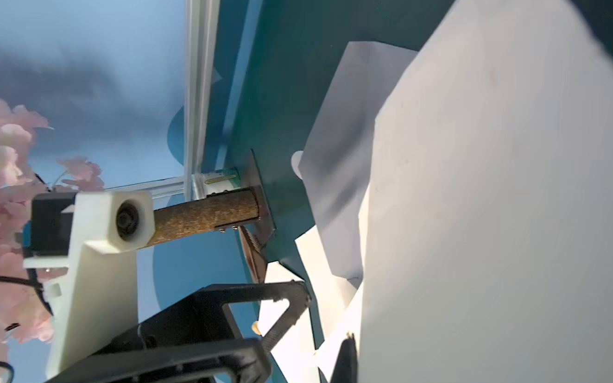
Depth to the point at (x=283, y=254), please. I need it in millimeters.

It's about 517 mm away.

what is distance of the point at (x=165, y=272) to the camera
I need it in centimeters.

The camera is 83.0 cm from the point at (x=165, y=272).

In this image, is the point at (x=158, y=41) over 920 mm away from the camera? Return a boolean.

false

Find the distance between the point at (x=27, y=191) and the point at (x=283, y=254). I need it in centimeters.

I'd say 33.0 cm.

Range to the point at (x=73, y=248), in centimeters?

Somewhere near 16.6 cm.

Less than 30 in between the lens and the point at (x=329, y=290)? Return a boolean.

true

